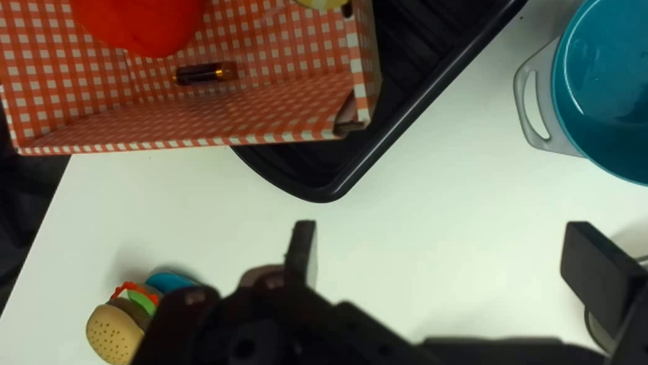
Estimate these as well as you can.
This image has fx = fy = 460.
Query: How far would I have to move to get from the uncovered pot located at x=645, y=71 to the spot at pixel x=634, y=114 in a straight line?
Result: That's roughly 3 cm.
Query: Which has more distance from the camera: the uncovered pot located at x=645, y=71 or the spot at pixel x=189, y=319?
Result: The uncovered pot located at x=645, y=71 is further away.
Query: The black tray located at x=427, y=84 is how far from the camera?
Result: I'd estimate 30 cm.
